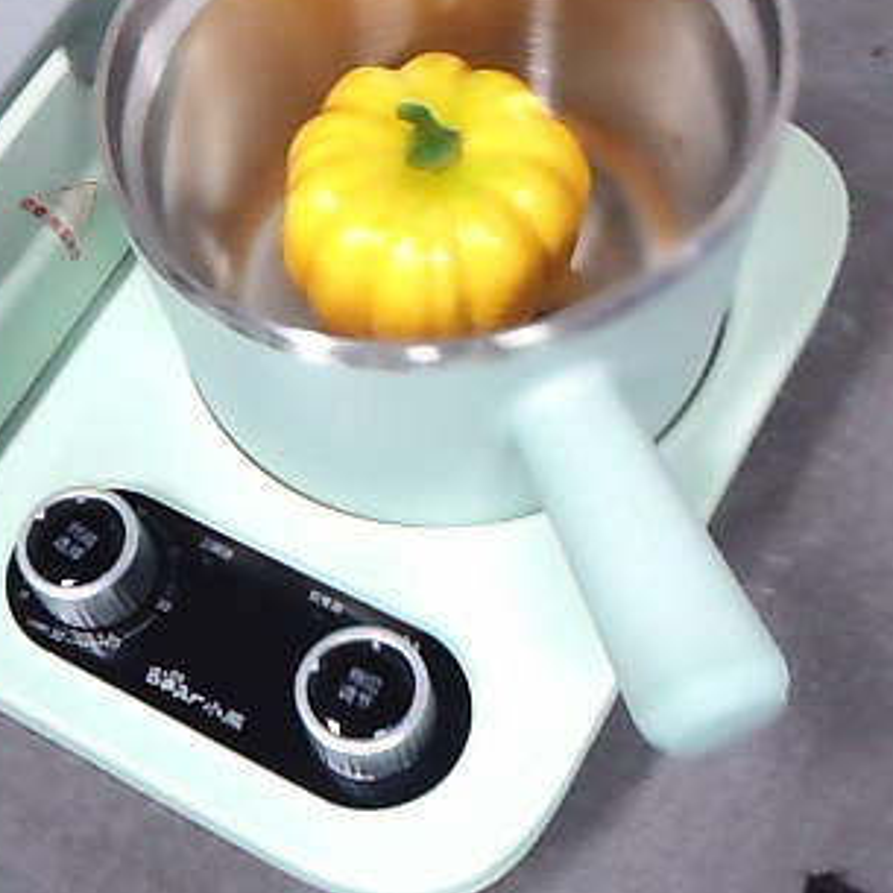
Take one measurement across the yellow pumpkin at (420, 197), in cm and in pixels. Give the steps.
Physical size ≈ 7.4 cm
Endpoints: (288, 197), (587, 197)
Apparent size = 587 - 288 = 299 px
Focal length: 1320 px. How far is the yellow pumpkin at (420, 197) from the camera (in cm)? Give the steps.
Depth = focal length · physical size / apparent size = 1320 · 7.4 / 299 = 32.7 cm
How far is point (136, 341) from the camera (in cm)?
38.3
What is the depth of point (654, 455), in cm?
27.9
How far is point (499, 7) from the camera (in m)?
0.324
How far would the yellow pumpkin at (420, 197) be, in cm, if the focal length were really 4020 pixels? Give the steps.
Depth = focal length · physical size / apparent size = 4020 · 7.4 / 299 = 99.5 cm
